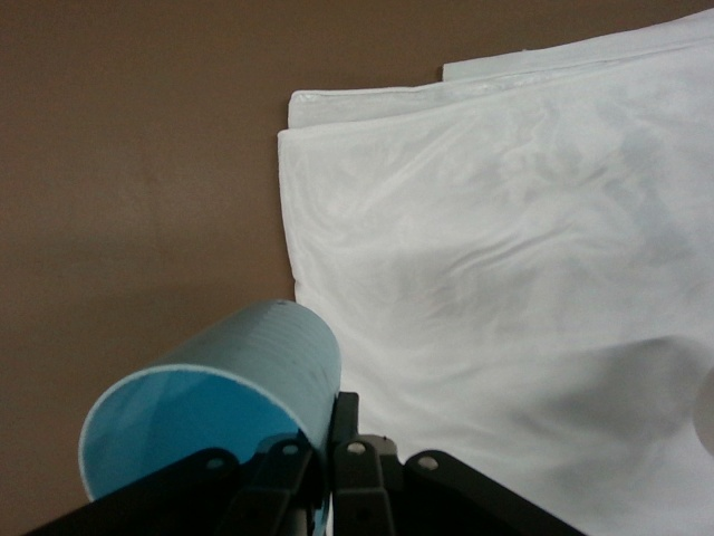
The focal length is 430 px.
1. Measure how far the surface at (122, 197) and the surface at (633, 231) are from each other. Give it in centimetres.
40.6
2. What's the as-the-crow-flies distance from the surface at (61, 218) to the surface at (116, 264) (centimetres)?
5.6
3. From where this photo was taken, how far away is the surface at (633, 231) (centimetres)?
33.5
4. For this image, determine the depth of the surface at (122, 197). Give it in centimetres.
34.5
